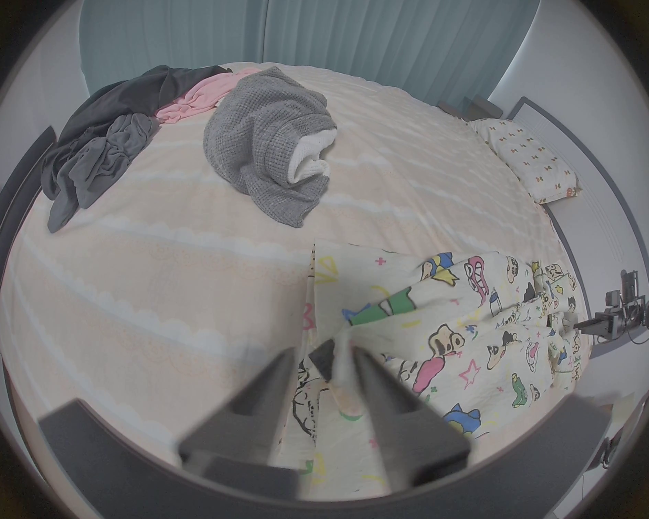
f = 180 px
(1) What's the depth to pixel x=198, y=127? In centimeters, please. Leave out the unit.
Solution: 21.7
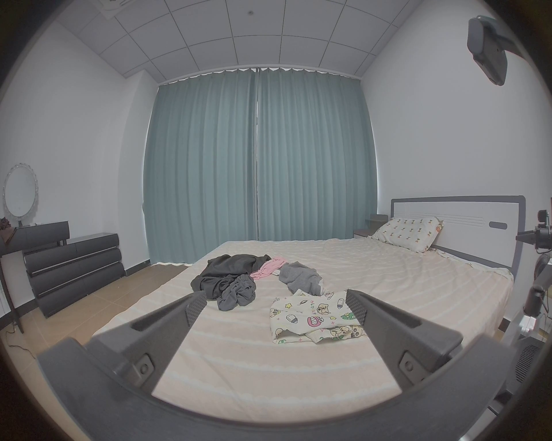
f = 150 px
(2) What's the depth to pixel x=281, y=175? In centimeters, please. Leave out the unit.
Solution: 179.7
